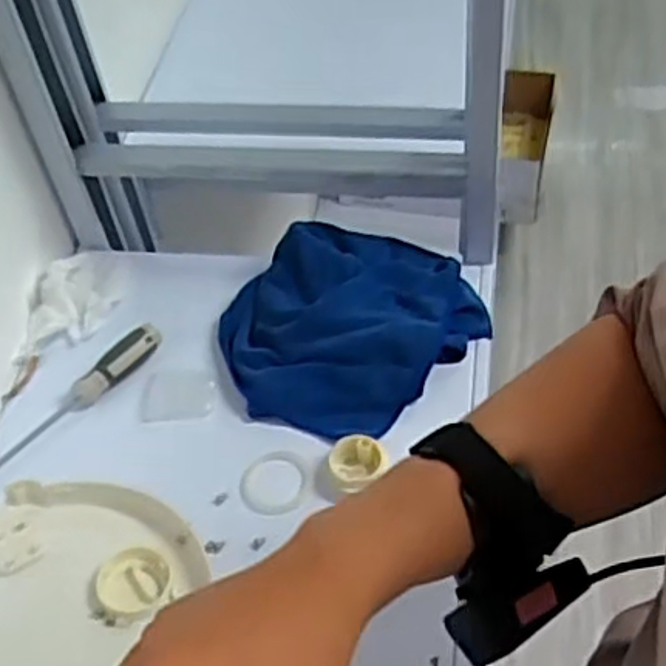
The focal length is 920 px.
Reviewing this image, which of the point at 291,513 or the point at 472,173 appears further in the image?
the point at 472,173

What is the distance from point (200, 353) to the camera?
81.9 centimetres

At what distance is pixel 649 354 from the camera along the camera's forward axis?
460 millimetres

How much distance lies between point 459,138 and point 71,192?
1.210 ft

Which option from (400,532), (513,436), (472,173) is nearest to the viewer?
(400,532)

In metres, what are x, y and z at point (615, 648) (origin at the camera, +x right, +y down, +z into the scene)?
(0.191, 0.213, 0.617)

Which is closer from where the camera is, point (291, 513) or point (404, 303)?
point (291, 513)

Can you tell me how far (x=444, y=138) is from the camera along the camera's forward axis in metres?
0.832

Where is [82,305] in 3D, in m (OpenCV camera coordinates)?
(-0.232, -0.026, 0.856)

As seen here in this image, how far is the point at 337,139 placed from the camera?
0.847 metres

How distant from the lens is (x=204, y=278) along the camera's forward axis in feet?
2.914

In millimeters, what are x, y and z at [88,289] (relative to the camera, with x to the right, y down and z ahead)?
(-228, -41, 865)

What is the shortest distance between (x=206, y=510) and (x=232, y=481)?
30 mm

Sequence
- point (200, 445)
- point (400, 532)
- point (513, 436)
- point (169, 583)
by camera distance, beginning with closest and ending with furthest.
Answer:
point (400, 532) < point (513, 436) < point (169, 583) < point (200, 445)

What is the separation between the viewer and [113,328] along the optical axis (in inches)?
32.81

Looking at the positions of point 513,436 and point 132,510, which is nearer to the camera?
point 513,436

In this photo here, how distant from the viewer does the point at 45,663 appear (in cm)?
60.1

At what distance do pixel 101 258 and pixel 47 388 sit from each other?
14.9cm

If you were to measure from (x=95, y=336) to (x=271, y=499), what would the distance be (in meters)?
0.241

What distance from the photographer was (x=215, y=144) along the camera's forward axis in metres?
0.866

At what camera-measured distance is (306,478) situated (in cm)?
71.3

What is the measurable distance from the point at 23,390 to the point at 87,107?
0.273 meters

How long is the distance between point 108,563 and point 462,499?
0.325 metres
